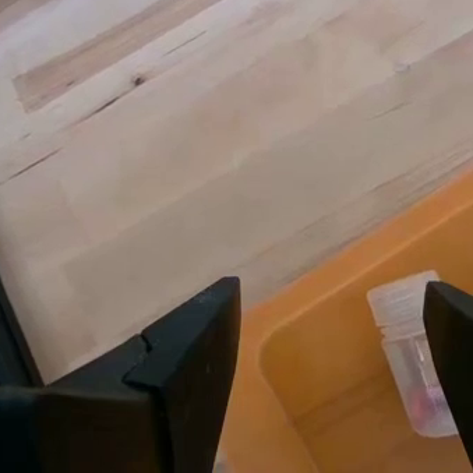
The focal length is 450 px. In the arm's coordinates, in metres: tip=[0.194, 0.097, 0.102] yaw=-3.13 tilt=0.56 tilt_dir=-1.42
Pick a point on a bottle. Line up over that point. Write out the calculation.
Bottle: pixel (398, 297)
Spot straight below the gripper: (340, 313)
Error right in the picture ≈ 0.025 m
Error up in the picture ≈ 0.006 m
Picture right, in the arm's axes = (cos(yaw), sin(yaw)) = (cos(-3.13), sin(-3.13)) = (-1.000, -0.012)
Picture up, in the arm's axes = (-sin(yaw), cos(yaw)) = (0.012, -1.000)
Move = error right × picture right + error up × picture up = 0.025 × (-1.000, -0.012) + 0.006 × (0.012, -1.000) = (-0.025, -0.006) m
New position = tip + move = (0.194, 0.097) + (-0.025, -0.006) = (0.169, 0.091) m
Distance to move = √((-0.025)² + (-0.006)²) = 0.026 m
Already lined up (within 0.02 m)? 0.026 ≥ 0.02, so no
